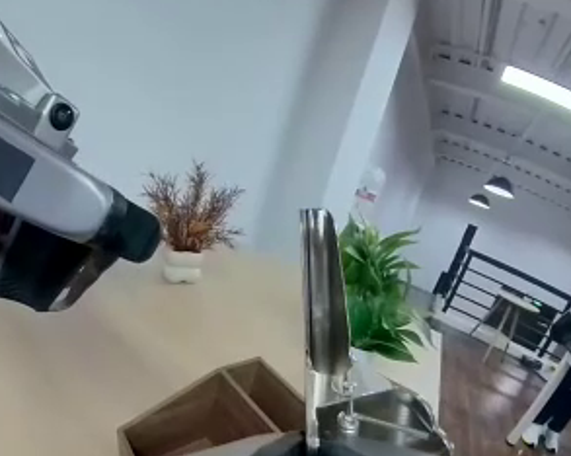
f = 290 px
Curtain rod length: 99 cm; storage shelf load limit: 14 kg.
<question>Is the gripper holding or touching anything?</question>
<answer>No object can clearly be seen in the gripper's grasp.</answer>
<question>the point at (92, 412) or the point at (351, 123) nearer to camera</question>
<answer>point at (92, 412)</answer>
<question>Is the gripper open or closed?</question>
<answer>It's hard to tell, because only part of the metal gripper is clearly visible at the bottom of the picture.</answer>
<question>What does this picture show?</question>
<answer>A tilted view of a light tabletop with a divided wooden box, a green leafy plant and a small white pot of reddish-brown dried stems, with robot parts in the foreground and a room with hanging lamps behind.</answer>
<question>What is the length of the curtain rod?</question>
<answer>99 cm</answer>
<question>What's the camera's distance to the point at (517, 410) in cm? Digits only.</question>
<answer>163.2</answer>
<question>What's the camera's distance to the point at (486, 353) in cm? Digits only.</question>
<answer>239.8</answer>
